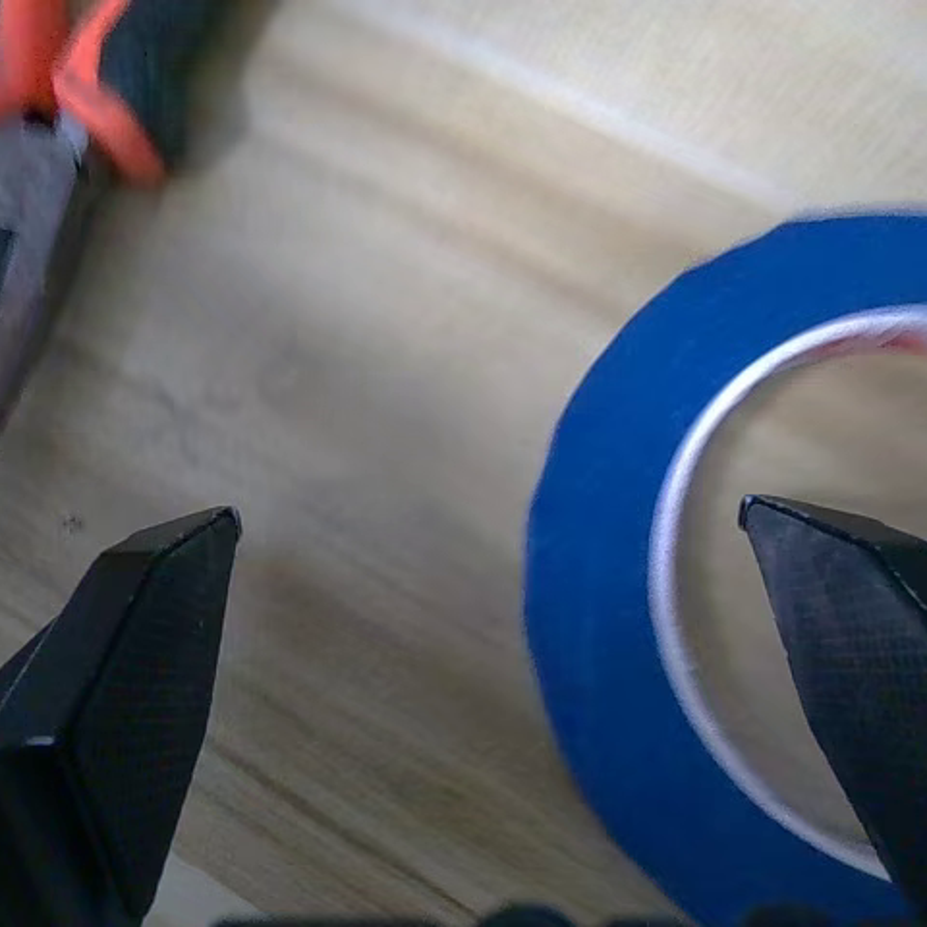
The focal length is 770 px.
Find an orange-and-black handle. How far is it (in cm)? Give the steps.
Location: (122, 68)
Opposite edges: (63, 63), (185, 93)
Apparent size = √((185 - 63)² + (93 - 63)²) = 126 px
Physical size ≈ 1.8 cm
Distance = focal length × physical size / apparent size = 770 × 1.8 / 126 = 11.0 cm
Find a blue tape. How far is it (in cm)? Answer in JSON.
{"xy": [663, 796], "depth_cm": 10.1}
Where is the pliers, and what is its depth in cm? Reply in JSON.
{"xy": [58, 111], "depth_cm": 11.6}
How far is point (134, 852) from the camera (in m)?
0.069
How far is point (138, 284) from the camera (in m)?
0.123
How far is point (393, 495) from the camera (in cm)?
11.6
